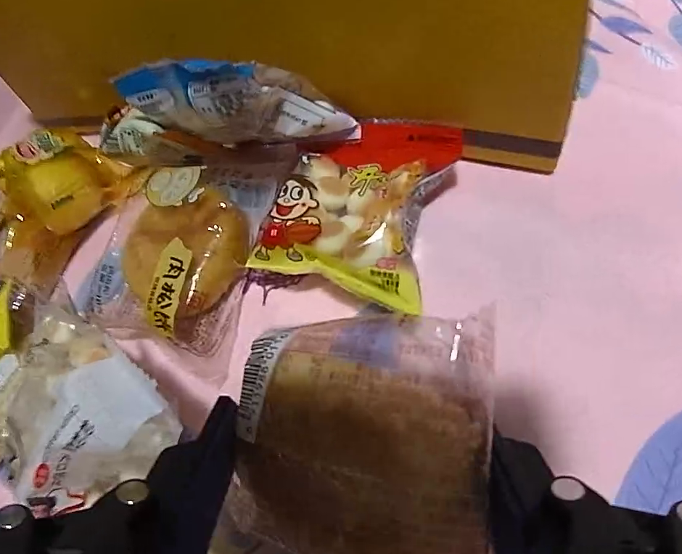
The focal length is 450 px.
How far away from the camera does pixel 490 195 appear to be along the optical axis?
165mm

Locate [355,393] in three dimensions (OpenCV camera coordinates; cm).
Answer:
(0.3, 2.7, 10.0)

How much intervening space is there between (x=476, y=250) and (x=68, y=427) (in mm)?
148

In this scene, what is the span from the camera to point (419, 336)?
106 mm

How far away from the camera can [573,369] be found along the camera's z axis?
0.427 feet

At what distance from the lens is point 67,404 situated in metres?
0.111

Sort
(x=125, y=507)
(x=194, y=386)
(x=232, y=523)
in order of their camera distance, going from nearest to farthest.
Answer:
(x=125, y=507) < (x=232, y=523) < (x=194, y=386)

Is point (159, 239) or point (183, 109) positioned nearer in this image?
point (183, 109)

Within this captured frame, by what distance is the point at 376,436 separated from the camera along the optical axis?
0.095 metres

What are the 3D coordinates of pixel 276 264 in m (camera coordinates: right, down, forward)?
(-0.023, -0.004, 0.160)

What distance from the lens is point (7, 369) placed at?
0.482 feet

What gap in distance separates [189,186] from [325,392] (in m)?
0.102

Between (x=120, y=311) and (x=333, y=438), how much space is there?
11.4 cm

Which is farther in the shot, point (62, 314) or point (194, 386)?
point (194, 386)

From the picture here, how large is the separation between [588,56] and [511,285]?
14.4 centimetres

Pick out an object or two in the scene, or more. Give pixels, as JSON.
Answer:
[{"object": "clear-wrapped brown cake", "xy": [370, 440]}]

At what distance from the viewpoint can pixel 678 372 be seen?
119 mm

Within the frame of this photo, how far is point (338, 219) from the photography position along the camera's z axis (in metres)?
0.151
